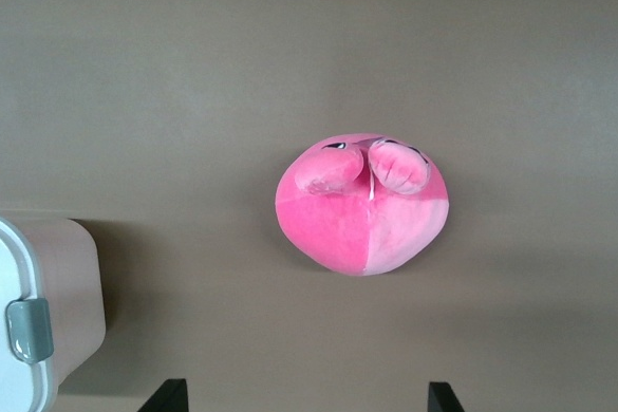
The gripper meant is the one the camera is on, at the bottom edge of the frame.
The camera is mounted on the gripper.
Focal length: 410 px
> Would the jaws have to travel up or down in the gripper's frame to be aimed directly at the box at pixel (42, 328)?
Down.
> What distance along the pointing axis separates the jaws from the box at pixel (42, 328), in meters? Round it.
0.25 m.
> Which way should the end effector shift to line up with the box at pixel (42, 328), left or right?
Left.
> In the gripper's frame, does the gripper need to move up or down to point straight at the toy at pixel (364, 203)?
Up.
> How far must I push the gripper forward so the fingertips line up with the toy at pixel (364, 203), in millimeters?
223 mm.
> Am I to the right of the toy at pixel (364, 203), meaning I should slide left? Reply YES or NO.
NO.
